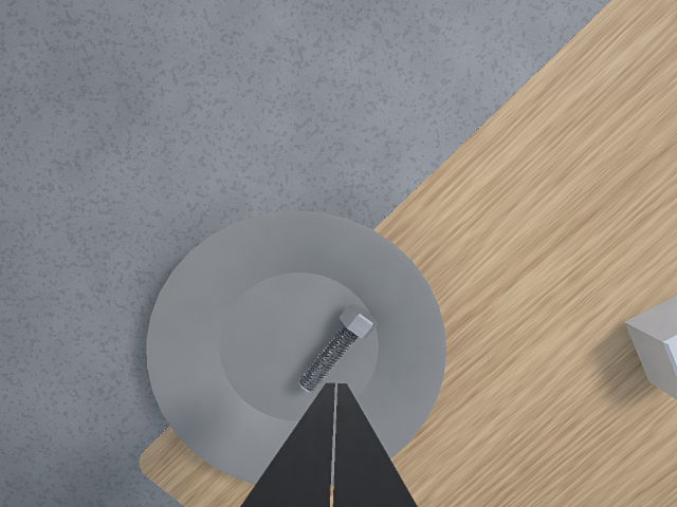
**Distance from the plate at pixel (276,327) to point (463,232)?
(A) 10.7 centimetres (B) 5.9 centimetres**
(A)

**Say how far the bolt at pixel (339,345) is from point (494,402).
(A) 46.3 centimetres (B) 21.3 centimetres (C) 9.8 centimetres (D) 4.5 centimetres**
(C)

**Could you estimate how far the bolt at pixel (339,345) is from the camera?
(A) 22.0 centimetres (B) 31.2 centimetres (C) 15.6 centimetres (D) 11.0 centimetres**
(A)

**What is the Euclidean distance between point (639,432) and point (622,484)?
(A) 3.4 centimetres (B) 1.8 centimetres (C) 0.5 centimetres (D) 1.0 centimetres**
(A)

**Tell me the distance from the camera to point (622,142).
(A) 13.3 centimetres (B) 22.3 centimetres**
(B)

